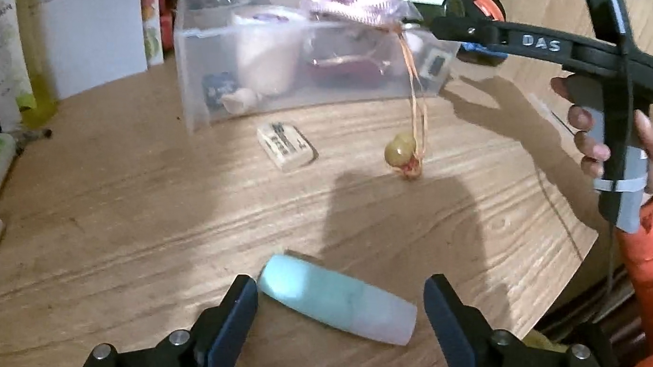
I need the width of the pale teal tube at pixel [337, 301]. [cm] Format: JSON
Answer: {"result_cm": 2.4}
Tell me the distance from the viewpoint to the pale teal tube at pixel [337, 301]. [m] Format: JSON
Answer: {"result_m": 0.116}
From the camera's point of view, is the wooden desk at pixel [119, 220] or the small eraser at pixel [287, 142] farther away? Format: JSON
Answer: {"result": "small eraser"}
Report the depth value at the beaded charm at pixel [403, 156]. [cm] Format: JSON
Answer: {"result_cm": 19.1}
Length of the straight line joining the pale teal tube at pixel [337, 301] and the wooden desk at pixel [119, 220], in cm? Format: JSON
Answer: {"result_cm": 13.2}
